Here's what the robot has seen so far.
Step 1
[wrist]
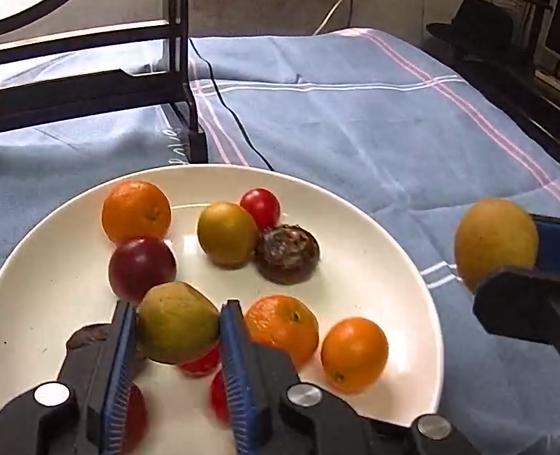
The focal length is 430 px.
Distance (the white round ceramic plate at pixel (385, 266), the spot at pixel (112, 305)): 6.9 in
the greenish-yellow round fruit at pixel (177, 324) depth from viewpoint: 4.5 in
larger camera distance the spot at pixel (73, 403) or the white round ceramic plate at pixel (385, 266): the white round ceramic plate at pixel (385, 266)
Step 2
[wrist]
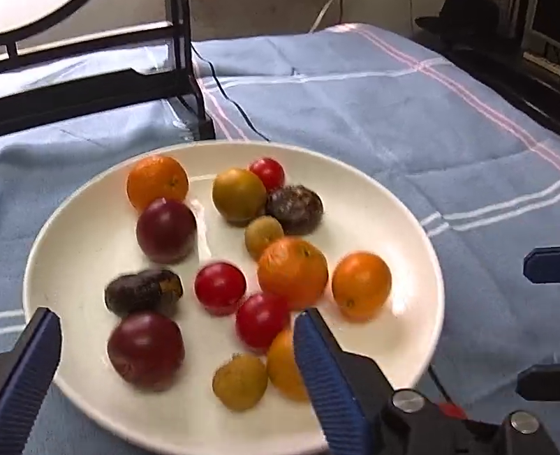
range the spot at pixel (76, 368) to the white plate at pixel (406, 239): 8.7 in
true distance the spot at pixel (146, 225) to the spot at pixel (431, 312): 7.1 in
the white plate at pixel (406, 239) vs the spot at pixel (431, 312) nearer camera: the spot at pixel (431, 312)
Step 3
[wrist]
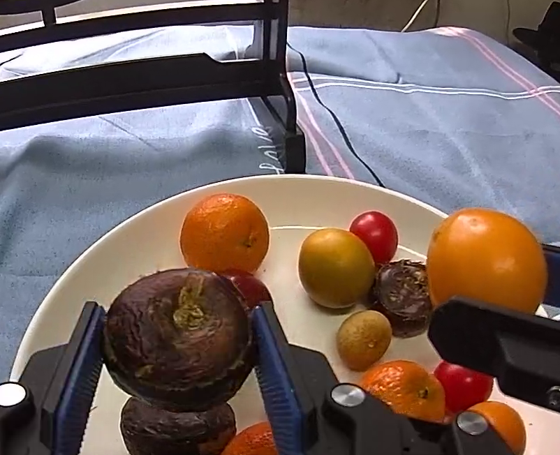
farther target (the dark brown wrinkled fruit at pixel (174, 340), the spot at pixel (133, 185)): the spot at pixel (133, 185)
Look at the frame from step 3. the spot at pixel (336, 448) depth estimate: 2.9 in
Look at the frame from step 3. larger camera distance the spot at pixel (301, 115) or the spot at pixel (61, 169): the spot at pixel (301, 115)
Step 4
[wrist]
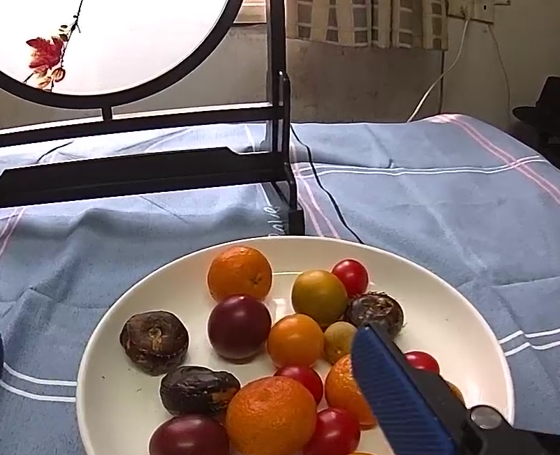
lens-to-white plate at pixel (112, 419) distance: 8.0 in
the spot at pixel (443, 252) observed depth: 15.6 in
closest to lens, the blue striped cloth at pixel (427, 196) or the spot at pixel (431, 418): the spot at pixel (431, 418)
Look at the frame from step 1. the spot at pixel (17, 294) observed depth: 8.3 in
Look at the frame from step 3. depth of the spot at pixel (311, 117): 15.0 in
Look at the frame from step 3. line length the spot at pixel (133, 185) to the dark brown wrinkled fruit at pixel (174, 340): 8.5 in
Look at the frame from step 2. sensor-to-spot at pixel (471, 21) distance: 44.0 in
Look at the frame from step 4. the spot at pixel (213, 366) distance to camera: 10.3 in
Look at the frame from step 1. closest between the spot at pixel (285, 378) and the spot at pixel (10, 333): the spot at pixel (285, 378)
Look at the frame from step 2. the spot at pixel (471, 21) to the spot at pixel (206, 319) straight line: 50.2 in
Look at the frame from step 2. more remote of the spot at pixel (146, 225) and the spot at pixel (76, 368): the spot at pixel (146, 225)
